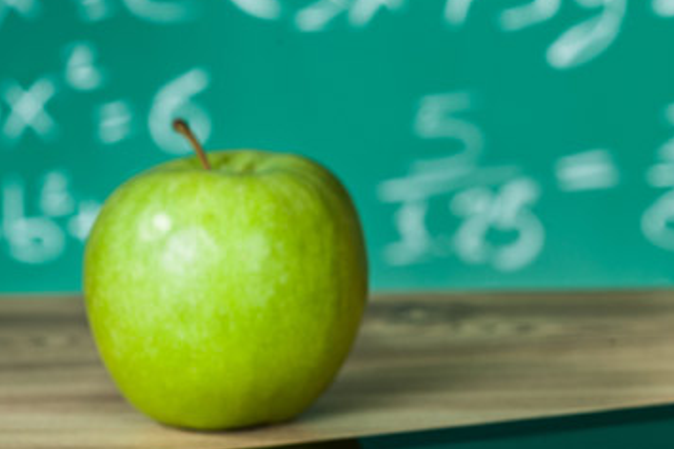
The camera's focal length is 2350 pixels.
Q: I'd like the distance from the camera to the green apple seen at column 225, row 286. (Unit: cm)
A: roughly 66.6 centimetres
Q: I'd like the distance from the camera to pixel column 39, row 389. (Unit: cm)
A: roughly 74.0 centimetres
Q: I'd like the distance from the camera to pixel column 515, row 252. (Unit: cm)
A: roughly 93.3 centimetres
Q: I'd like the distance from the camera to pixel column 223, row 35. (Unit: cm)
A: roughly 89.4 centimetres
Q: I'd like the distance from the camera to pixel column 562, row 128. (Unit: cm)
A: roughly 92.1 centimetres
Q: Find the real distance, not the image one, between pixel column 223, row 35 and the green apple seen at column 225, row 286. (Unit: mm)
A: roughly 251 millimetres
